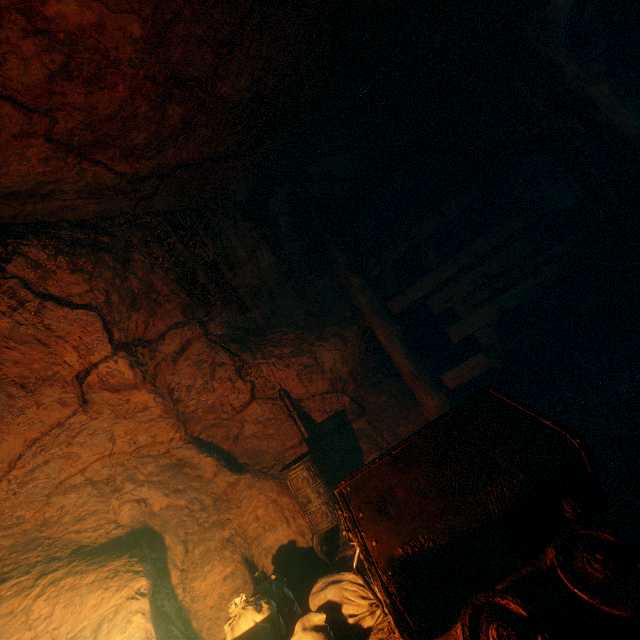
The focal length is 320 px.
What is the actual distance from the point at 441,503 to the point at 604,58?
6465 mm

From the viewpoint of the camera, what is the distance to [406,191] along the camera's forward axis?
235 inches

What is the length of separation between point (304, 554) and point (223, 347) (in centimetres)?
319

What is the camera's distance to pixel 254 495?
4.72 metres

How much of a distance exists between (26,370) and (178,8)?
419cm

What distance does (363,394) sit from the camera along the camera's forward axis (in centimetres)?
570

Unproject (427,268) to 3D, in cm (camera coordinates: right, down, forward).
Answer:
(160, -77, 477)

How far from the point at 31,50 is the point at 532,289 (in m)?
5.41

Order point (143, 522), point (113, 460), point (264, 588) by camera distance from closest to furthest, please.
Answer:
point (264, 588) < point (143, 522) < point (113, 460)

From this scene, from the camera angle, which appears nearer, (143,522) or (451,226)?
(143,522)

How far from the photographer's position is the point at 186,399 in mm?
5148

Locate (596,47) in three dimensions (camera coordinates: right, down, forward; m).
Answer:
(3.92, -3.86, 4.53)

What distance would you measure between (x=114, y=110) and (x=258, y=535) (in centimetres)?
518

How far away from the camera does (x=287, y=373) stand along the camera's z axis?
5305 mm

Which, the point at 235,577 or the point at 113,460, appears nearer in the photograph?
the point at 235,577

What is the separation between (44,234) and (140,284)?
118 cm

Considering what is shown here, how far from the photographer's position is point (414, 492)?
2.08m

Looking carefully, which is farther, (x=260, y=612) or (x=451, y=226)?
(x=451, y=226)

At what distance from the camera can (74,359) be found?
4.02m

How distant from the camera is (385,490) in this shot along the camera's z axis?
2.19 meters

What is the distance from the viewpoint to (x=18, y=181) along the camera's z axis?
10.5 ft

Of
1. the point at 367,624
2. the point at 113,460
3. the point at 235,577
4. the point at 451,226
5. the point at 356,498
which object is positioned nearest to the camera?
the point at 356,498

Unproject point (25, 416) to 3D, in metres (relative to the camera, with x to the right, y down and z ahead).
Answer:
(-3.61, 1.18, 3.92)
